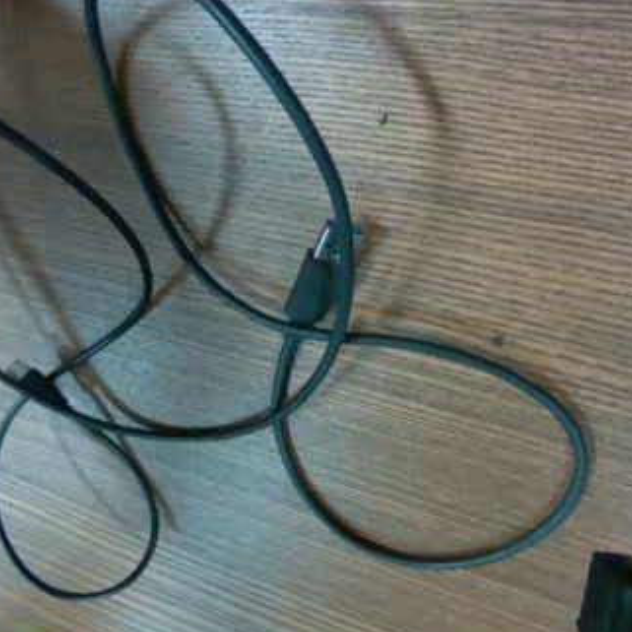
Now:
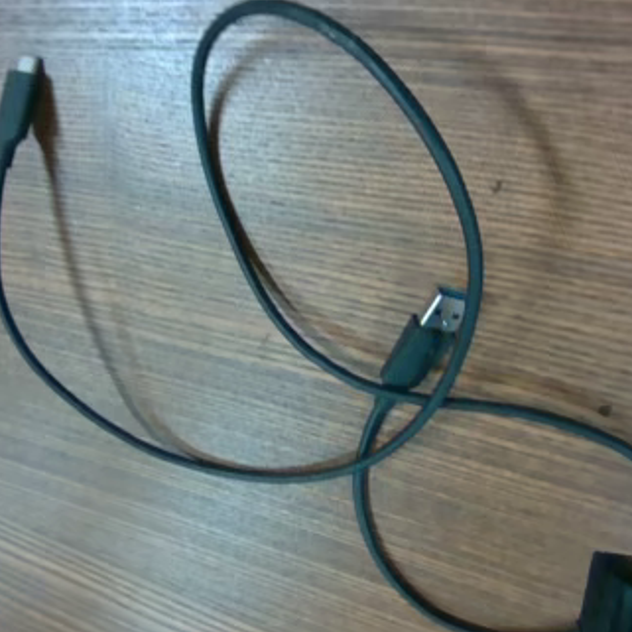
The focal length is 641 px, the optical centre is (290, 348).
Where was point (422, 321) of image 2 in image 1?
[315, 256]
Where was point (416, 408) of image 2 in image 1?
[323, 343]
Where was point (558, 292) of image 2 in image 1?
[447, 223]
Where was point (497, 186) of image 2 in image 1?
[383, 117]
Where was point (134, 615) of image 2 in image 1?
[91, 546]
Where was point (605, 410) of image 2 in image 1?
[498, 340]
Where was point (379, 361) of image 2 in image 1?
[283, 296]
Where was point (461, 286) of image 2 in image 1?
[355, 220]
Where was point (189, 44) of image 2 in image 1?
out of view
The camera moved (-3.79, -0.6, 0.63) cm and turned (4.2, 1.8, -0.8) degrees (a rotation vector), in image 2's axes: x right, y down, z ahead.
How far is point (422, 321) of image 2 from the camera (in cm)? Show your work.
Match in image 1: (315, 256)
Lens distortion: small
With the camera's turn undone = (315, 256) rotated by (-4.2, -1.8, 0.8) degrees = (296, 304)
Disparity in x = 296 − 422 = -126 px
Pixels from centre = 296 − 290 = 6 px
Depth = (focal length × move right − pixels from centre × move ahead) ÷ disparity = (641 × (-3.79) − 6 × 0.63) ÷ (-126) = (-2429.39 − 3.78) ÷ (-126) = -2433.17 ÷ (-126) = 19.3 cm
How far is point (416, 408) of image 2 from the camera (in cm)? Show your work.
Match in image 1: (323, 343)
Lens distortion: small
With the camera's turn undone = (323, 343) rotated by (-4.2, -1.8, 0.8) degrees = (303, 390)
Disparity in x = 303 − 416 = -113 px
Pixels from centre = 303 − 290 = 13 px
Depth = (focal length × move right − pixels from centre × move ahead) ÷ disparity = (641 × (-3.79) − 13 × 0.63) ÷ (-113) = (-2429.39 − 8.19) ÷ (-113) = -2437.58 ÷ (-113) = 21.6 cm
